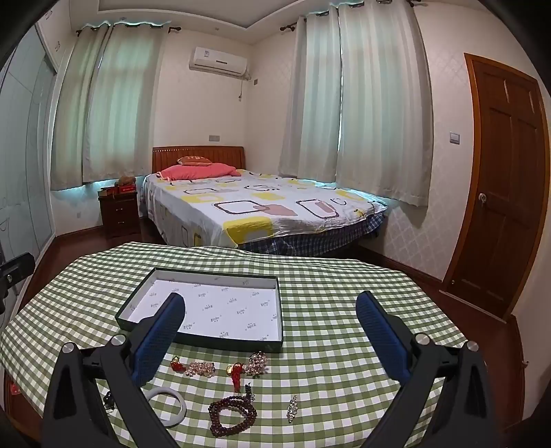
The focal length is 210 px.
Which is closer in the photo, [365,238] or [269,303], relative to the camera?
[269,303]

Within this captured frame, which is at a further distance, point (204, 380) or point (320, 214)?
point (320, 214)

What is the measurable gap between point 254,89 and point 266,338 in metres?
3.285

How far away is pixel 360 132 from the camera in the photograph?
1.555m

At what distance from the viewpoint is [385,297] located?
0.496 meters

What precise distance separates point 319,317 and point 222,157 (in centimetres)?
286.2

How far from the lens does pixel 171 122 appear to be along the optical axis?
224.0 cm

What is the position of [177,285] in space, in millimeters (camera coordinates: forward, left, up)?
(500, 235, -128)

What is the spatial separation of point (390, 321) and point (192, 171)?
240.0cm

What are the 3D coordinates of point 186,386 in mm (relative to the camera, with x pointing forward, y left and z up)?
(249, 128, -234)

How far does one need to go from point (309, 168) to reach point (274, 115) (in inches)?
39.26

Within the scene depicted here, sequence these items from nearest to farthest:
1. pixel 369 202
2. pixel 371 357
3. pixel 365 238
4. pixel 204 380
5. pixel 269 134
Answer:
1. pixel 204 380
2. pixel 371 357
3. pixel 369 202
4. pixel 365 238
5. pixel 269 134

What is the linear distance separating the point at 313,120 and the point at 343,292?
1939 millimetres

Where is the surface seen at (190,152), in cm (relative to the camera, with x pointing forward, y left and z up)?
(251.8, 103.5, 111.6)

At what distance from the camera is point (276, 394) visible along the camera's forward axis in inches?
10.02

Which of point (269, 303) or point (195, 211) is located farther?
point (195, 211)

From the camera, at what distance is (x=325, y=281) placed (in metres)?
0.567

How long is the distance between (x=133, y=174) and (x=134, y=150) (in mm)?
296

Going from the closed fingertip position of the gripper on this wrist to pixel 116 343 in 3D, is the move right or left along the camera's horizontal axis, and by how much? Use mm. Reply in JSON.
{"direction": "left", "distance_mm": 61}

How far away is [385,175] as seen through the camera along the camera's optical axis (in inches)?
58.20

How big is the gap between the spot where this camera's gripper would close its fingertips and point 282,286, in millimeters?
422

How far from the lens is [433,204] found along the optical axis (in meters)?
1.268

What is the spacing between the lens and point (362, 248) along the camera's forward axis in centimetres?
184.7

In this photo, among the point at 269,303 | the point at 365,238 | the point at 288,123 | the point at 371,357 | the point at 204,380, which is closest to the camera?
the point at 204,380

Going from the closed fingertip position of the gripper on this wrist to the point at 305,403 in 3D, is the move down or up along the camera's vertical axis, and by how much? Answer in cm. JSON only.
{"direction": "down", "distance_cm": 21.1}

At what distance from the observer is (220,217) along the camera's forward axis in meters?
0.836

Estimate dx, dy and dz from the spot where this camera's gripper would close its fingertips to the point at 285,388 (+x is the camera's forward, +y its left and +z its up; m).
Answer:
(0.137, -0.025, -0.200)
